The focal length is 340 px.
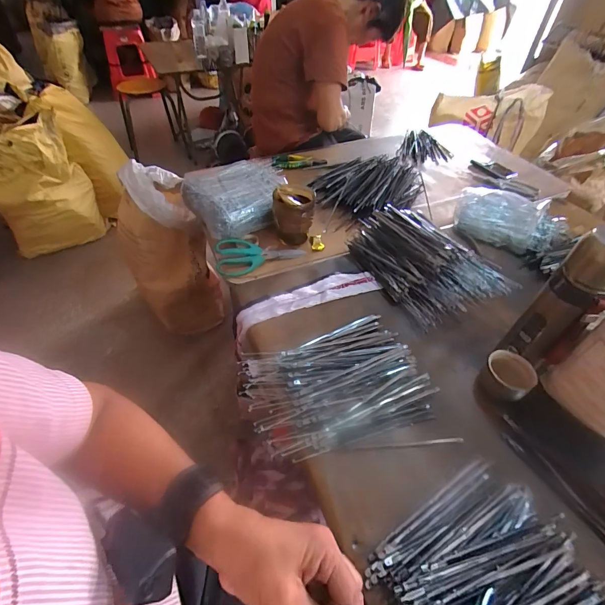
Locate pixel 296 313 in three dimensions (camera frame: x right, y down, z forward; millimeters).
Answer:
(-12, 18, 620)

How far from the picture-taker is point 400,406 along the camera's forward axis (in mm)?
498

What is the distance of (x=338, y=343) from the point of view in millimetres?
556

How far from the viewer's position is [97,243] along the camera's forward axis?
1.60m

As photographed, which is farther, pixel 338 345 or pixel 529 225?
pixel 529 225

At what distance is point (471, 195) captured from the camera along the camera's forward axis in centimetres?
84.6

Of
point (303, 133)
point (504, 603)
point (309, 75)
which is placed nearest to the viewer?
point (504, 603)

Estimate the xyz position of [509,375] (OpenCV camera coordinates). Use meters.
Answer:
(0.299, 0.106, 0.515)

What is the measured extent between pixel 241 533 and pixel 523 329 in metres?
0.45

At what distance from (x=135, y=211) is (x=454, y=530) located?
107.1cm

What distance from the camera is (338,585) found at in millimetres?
260

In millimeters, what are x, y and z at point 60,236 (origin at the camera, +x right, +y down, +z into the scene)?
(-1115, -306, 1527)

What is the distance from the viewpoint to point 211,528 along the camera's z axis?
263 mm

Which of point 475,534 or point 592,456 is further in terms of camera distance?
point 592,456

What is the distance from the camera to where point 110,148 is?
154.2 cm

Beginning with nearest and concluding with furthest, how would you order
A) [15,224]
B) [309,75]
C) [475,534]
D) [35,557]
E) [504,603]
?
[35,557]
[504,603]
[475,534]
[309,75]
[15,224]

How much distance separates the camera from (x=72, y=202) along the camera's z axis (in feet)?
4.85

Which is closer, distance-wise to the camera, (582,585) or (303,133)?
(582,585)

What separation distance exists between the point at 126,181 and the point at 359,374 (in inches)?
35.97

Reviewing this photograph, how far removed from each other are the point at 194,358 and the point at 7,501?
44.65 inches

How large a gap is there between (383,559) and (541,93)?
185.0 cm

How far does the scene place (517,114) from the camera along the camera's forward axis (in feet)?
4.70

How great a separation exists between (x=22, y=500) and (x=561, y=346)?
1.929 feet
